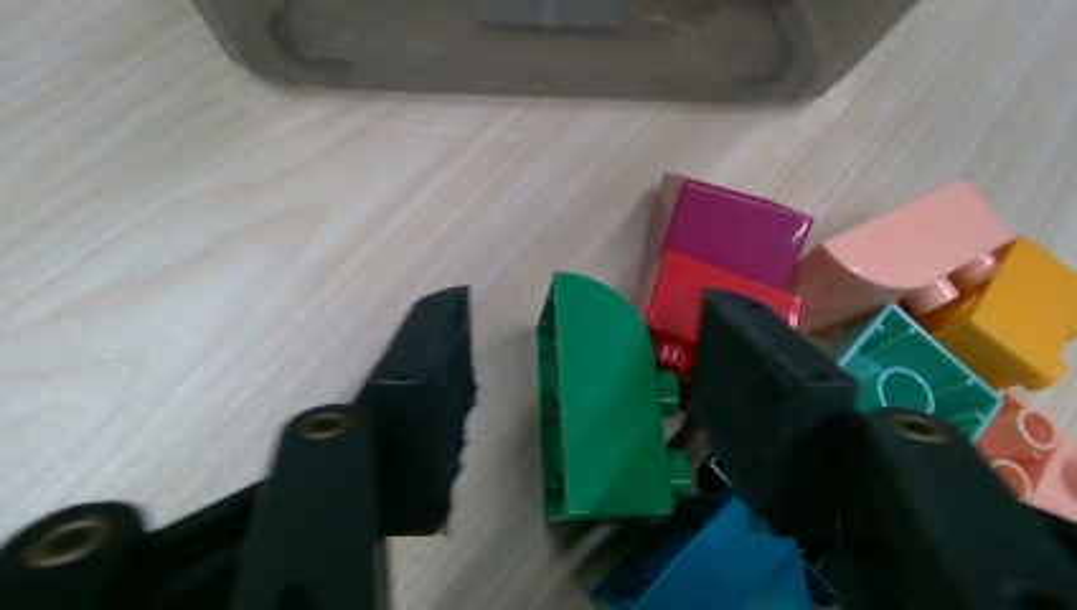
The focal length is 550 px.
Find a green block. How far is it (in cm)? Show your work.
Location: (615, 476)
Edge pixels: (608, 288), (618, 517)
Size in the image = sqrt((618 - 608)^2 + (517 - 288)^2) = 229 px
Actual size ≈ 4.4 cm
Depth = focal length * actual size / size in the image = 550 * 4.4 / 229 = 10.6 cm
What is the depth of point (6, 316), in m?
0.130
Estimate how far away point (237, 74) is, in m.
0.165
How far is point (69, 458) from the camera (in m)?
0.120
